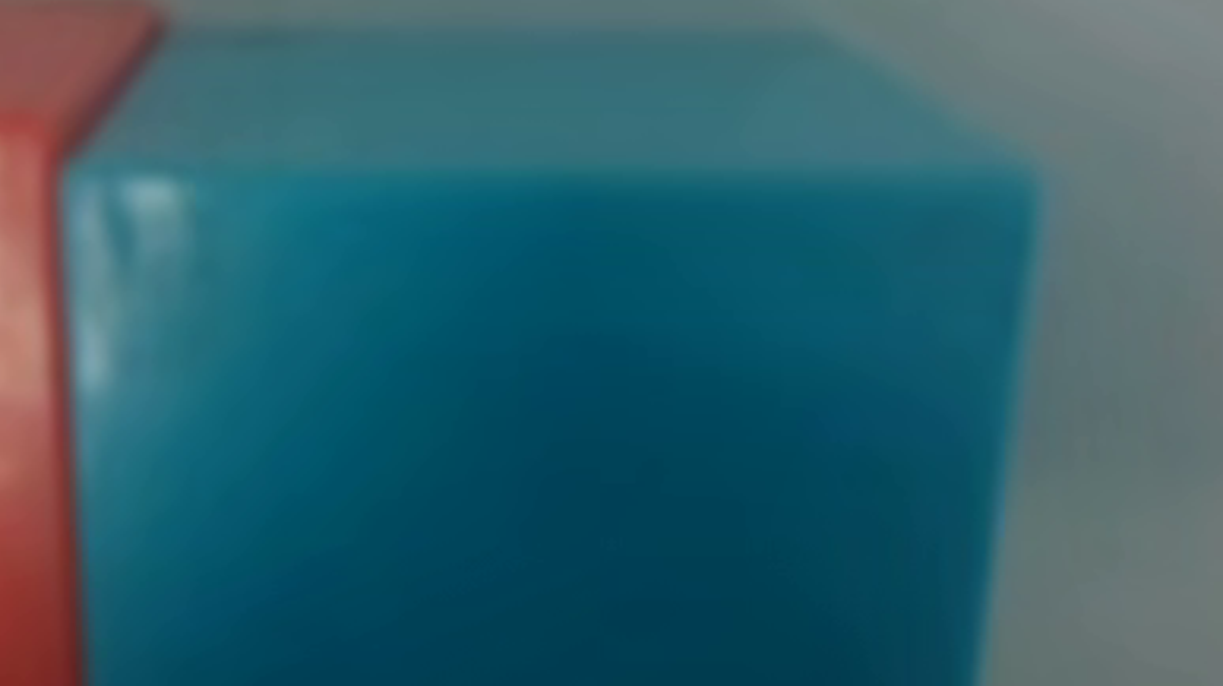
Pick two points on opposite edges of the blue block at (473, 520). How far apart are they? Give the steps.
True size ≈ 4.0 cm
Edges: (80, 520), (993, 520)
Size in the image = 993 - 80 = 913 px
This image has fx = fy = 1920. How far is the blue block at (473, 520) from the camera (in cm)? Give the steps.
Depth = focal length * true size / size in the image = 1920 * 4.0 / 913 = 8.4 cm
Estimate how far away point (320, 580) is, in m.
0.086
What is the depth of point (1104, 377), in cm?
12.5
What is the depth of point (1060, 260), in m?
0.123
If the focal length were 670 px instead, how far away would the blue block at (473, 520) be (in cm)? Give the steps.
Depth = focal length * true size / size in the image = 670 * 4.0 / 913 = 2.9 cm
